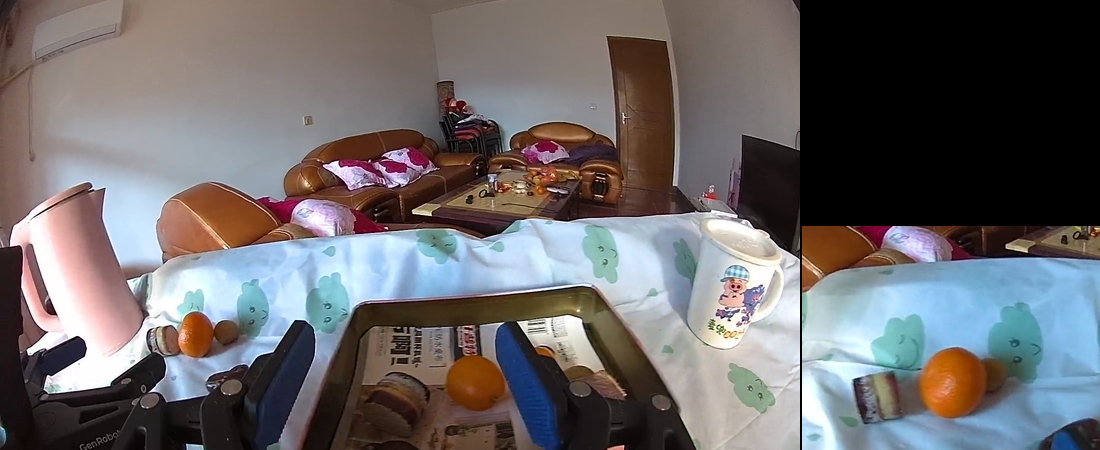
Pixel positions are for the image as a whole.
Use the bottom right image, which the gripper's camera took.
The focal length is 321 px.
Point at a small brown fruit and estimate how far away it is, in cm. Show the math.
Location: (996, 375)
Endpoints: (992, 358), (998, 391)
Span in pixels = √((998 - 992)² + (391 - 358)²) = 34 px
Actual span ≈ 2.4 cm
Depth = focal length · actual span / span in pixels = 321 · 2.4 / 34 = 22.7 cm
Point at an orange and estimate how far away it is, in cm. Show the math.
Location: (951, 382)
Endpoints: (935, 414), (971, 352)
Span in pixels = √((971 - 935)² + (414 - 352)²) = 72 px
Actual span ≈ 4.7 cm
Depth = focal length · actual span / span in pixels = 321 · 4.7 / 72 = 21.0 cm
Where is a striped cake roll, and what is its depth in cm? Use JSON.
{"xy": [877, 397], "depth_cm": 20.6}
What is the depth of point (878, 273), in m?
0.305
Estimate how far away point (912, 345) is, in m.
0.267
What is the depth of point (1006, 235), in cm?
237.7
